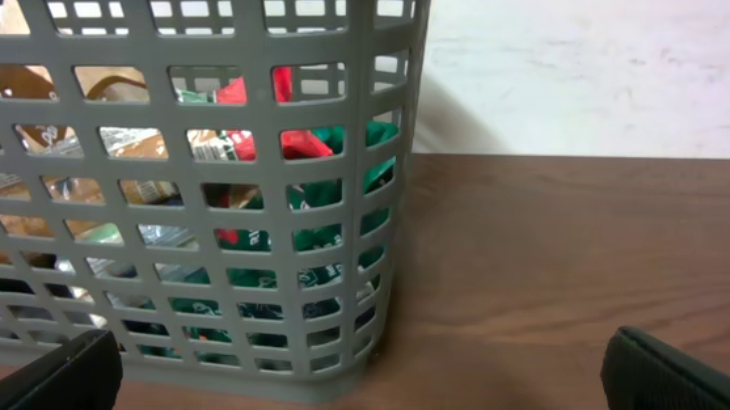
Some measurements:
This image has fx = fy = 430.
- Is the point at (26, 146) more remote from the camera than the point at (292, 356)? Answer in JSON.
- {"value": false}
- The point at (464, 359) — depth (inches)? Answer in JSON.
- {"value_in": 11.8}
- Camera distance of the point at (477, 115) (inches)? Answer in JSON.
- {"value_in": 23.3}
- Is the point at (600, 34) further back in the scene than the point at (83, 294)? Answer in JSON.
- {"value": true}
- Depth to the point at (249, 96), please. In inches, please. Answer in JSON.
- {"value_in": 5.7}
